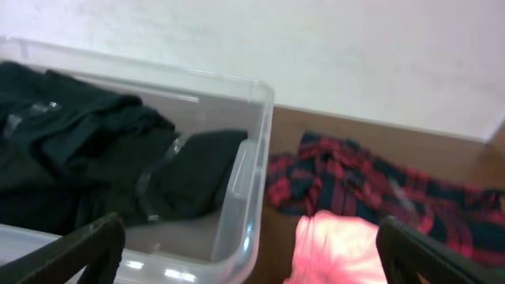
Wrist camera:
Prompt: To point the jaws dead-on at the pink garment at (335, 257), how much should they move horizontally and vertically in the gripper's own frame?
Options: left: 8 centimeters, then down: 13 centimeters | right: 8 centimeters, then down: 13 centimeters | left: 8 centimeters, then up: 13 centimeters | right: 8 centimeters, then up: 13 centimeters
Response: right: 8 centimeters, then down: 13 centimeters

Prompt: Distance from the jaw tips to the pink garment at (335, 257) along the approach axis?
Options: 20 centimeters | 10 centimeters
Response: 10 centimeters

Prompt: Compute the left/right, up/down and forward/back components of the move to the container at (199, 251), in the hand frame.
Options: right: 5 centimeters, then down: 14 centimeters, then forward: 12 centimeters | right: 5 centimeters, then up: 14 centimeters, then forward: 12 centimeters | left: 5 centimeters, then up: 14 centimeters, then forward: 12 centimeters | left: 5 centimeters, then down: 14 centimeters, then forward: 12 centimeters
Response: left: 5 centimeters, then down: 14 centimeters, then forward: 12 centimeters

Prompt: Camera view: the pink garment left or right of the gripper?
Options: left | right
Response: right

